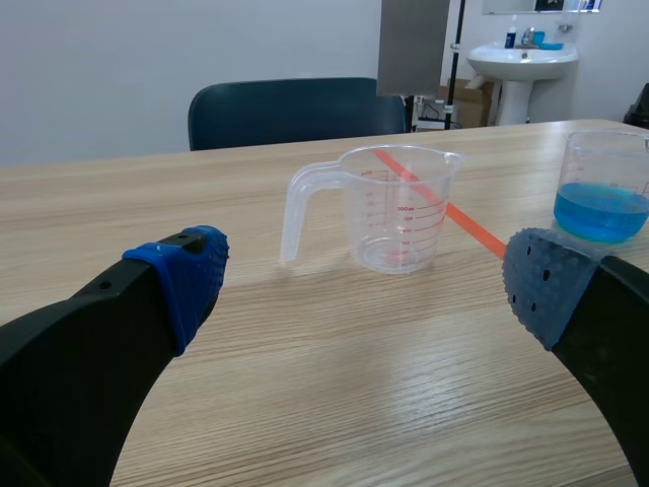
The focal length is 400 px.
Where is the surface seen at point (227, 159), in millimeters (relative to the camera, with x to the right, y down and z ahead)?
(-155, -141, 617)

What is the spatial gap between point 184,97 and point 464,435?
3.563 feet

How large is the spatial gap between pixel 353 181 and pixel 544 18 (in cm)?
253.5

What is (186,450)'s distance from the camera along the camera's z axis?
20.5 centimetres

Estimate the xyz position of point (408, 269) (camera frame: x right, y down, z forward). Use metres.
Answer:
(0.068, 0.016, 0.339)

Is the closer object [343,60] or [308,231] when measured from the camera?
[308,231]

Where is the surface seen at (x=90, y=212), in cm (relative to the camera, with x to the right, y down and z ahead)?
(-27.3, -4.4, 45.5)

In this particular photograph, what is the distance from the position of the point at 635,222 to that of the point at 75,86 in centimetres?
103.6

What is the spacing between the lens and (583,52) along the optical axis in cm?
218.5

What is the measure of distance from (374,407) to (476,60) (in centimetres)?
238.7

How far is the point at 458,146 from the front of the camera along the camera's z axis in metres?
0.660

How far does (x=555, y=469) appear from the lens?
194 mm

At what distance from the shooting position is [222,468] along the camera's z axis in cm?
19.6

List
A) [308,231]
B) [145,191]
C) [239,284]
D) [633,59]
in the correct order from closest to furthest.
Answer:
[239,284]
[308,231]
[145,191]
[633,59]

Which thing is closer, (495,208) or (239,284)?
(239,284)

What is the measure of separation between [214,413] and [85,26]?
0.956 m

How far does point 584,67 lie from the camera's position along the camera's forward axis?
2213 mm

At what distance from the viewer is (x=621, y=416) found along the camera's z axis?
0.272ft

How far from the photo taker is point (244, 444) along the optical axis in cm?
20.7

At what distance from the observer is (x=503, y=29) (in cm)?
227.0

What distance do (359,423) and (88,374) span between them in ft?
0.572

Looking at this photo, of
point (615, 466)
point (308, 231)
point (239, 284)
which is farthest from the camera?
point (308, 231)

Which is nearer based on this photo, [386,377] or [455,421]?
[455,421]
